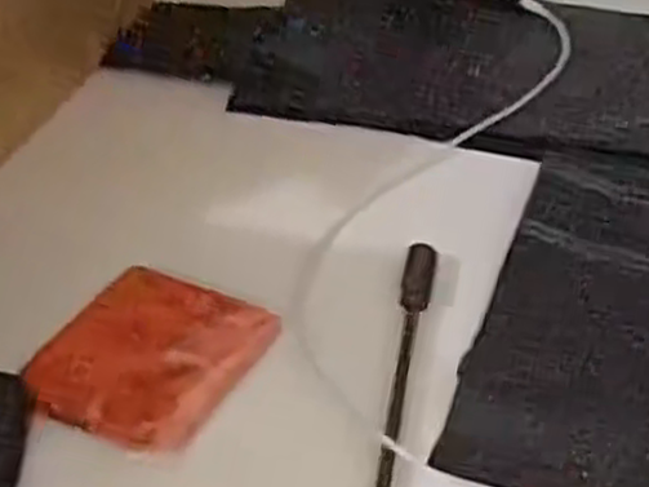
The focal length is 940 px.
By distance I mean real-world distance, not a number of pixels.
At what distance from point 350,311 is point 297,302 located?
3.8cm

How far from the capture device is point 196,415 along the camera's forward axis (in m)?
0.587

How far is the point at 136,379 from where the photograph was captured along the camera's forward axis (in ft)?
1.953

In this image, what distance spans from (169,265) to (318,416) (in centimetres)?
16.5

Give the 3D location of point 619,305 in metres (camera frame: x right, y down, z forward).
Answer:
(0.204, 0.043, 0.629)

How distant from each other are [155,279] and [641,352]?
328 mm

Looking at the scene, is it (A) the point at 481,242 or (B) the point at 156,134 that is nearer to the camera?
(A) the point at 481,242

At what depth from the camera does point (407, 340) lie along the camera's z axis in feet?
2.031

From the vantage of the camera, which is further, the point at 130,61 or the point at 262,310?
the point at 130,61

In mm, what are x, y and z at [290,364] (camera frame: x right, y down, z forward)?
(-20, 79, 625)

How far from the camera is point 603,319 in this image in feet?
2.032

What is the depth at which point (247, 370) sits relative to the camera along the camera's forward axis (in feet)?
2.017

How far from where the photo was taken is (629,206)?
2.290 ft

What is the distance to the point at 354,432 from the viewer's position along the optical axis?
584 millimetres

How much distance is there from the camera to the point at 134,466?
56.2 cm

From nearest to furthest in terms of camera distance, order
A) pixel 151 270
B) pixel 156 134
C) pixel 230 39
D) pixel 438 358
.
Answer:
1. pixel 438 358
2. pixel 151 270
3. pixel 156 134
4. pixel 230 39

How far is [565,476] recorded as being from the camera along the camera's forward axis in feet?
1.788

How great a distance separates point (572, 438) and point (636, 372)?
6.8 centimetres

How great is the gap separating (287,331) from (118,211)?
15.7 cm

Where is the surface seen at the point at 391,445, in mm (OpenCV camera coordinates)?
(40, 120, 557)

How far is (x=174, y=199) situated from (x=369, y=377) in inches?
8.34

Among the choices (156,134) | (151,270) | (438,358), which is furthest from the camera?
(156,134)

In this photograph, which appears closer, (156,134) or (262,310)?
(262,310)
